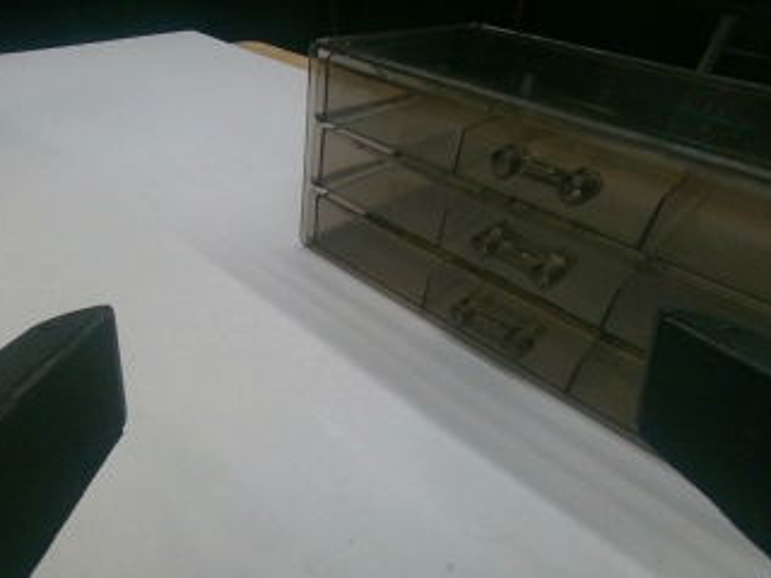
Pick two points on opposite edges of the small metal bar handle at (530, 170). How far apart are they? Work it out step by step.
Actual size ≈ 3.6 cm
Edges: (493, 159), (598, 192)
Apparent size = √((598 - 493)² + (192 - 159)²) = 110 px
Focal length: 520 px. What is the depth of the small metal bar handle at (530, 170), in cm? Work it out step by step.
Distance from the camera = focal length × actual size / apparent size = 520 × 3.6 / 110 = 17.0 cm
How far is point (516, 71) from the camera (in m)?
0.284
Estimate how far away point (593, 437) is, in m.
0.193
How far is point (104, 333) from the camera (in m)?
0.082
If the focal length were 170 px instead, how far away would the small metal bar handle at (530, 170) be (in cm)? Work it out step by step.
Distance from the camera = focal length × actual size / apparent size = 170 × 3.6 / 110 = 5.6 cm
